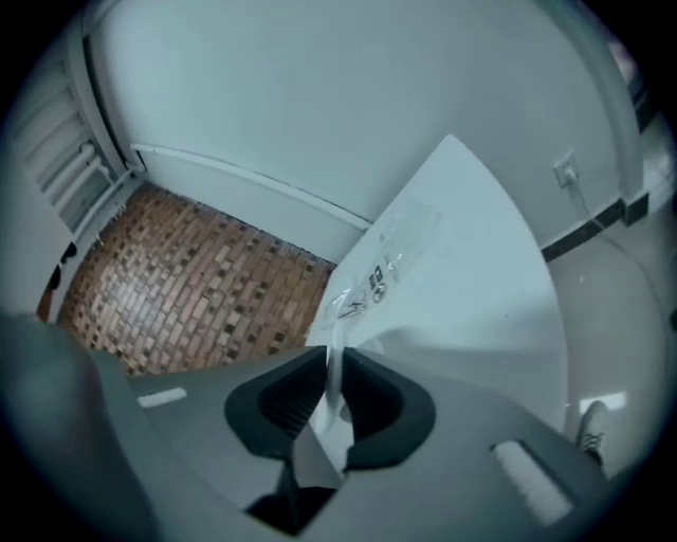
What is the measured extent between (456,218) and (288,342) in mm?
829

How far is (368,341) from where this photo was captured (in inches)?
9.71

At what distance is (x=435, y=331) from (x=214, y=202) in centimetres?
120.7

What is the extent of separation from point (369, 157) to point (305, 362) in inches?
20.95

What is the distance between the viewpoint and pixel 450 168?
0.221m

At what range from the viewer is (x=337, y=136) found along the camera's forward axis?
39.2 cm

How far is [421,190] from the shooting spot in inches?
11.84

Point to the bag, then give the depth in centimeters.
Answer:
(380, 273), 33.4 centimeters

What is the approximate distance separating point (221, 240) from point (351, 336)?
3.041ft

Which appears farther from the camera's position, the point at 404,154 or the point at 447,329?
the point at 404,154

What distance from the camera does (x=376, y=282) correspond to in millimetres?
334

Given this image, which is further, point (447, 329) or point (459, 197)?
point (459, 197)

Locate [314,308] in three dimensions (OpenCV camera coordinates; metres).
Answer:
(-0.117, 0.218, 0.870)

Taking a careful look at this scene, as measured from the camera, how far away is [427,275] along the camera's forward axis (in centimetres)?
19.2

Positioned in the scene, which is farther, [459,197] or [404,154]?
[404,154]

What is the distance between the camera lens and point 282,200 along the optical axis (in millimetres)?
671

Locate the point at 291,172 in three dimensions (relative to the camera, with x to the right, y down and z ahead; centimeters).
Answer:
(-16.7, -36.8, 53.9)

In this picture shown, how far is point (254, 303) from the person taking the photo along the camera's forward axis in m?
0.772
